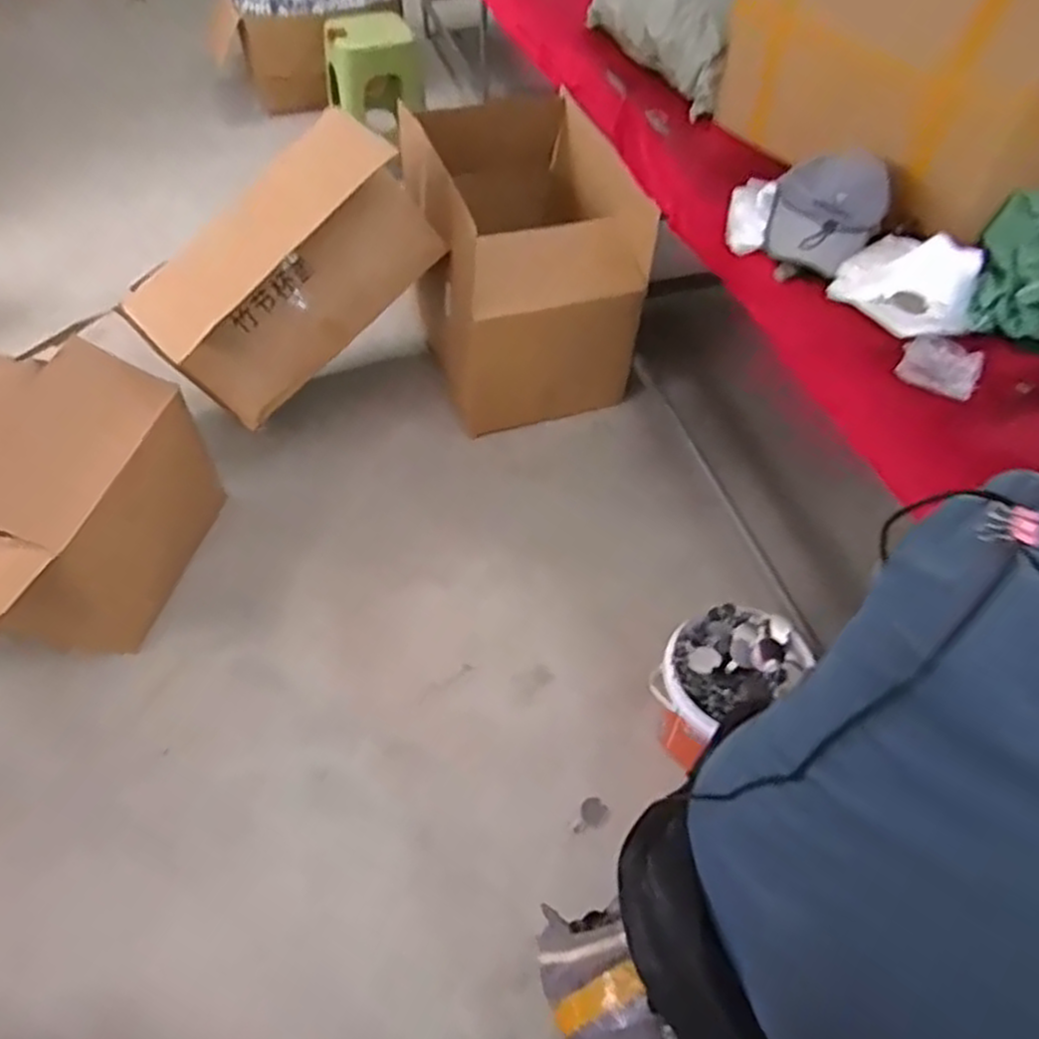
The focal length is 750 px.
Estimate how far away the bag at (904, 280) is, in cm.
117.2
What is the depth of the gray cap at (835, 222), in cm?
123.5
